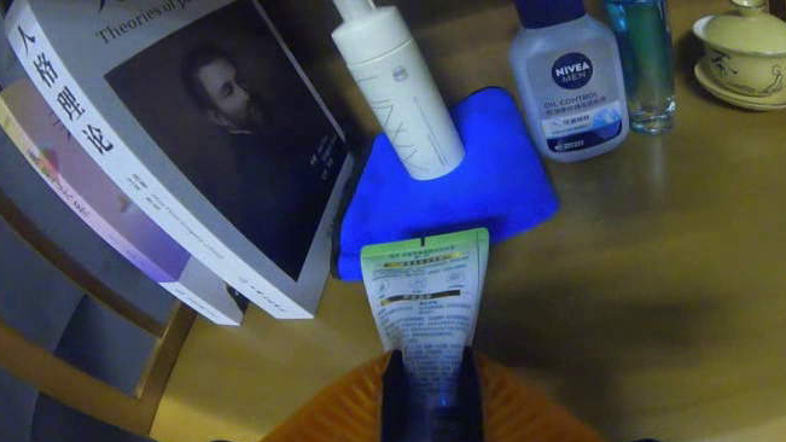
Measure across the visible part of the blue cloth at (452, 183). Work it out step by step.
True size ≈ 13.3 cm
Edges: (339, 234), (533, 147)
Size in pixels = √((533 − 339)² + (234 − 147)²) = 213 px
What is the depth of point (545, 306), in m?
0.180
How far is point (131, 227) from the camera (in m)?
0.177
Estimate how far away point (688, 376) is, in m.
0.123
